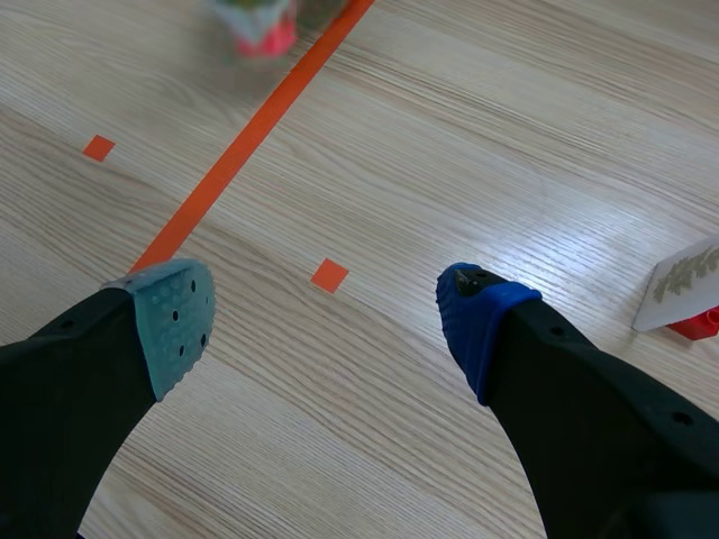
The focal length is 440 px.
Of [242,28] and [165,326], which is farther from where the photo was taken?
[242,28]

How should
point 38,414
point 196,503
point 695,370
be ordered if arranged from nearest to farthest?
1. point 38,414
2. point 196,503
3. point 695,370

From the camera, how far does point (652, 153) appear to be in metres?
0.34

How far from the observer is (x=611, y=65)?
1.229 feet

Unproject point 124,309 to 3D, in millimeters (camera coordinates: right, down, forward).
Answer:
(-53, 9, 95)

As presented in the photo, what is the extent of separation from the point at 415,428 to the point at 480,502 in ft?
0.18

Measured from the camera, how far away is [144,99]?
36.9cm

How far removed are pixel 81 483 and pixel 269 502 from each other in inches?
7.99

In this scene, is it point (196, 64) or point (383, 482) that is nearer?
point (383, 482)

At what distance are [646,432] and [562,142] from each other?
0.33 meters

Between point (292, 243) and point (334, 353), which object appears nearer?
point (334, 353)

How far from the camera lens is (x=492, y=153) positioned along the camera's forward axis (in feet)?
1.13

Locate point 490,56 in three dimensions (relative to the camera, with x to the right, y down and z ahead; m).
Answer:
(0.108, -0.184, 0.380)

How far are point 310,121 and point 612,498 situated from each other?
0.34 metres

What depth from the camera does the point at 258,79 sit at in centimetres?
37.5

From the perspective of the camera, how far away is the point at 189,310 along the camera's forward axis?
121 millimetres

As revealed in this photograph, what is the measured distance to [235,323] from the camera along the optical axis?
0.30m

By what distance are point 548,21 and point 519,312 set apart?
0.40 m

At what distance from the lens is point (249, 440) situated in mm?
275

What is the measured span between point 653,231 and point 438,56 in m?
0.23

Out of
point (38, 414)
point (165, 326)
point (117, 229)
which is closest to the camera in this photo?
point (38, 414)

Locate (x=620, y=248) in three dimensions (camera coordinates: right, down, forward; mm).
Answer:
(184, -13, 315)

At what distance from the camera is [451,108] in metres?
0.36
